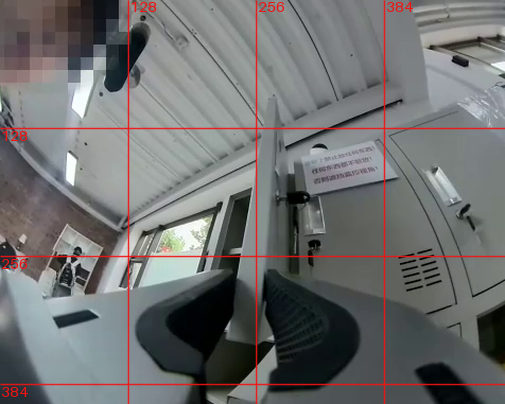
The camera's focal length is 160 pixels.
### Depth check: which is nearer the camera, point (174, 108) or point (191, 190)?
Point (174, 108)

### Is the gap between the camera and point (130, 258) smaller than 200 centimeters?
No

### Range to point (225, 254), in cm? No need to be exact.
53 centimeters

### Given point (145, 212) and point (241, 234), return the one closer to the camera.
Point (241, 234)

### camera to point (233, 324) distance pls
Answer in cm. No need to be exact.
10 centimeters

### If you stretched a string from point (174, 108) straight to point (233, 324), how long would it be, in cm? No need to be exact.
183 centimeters

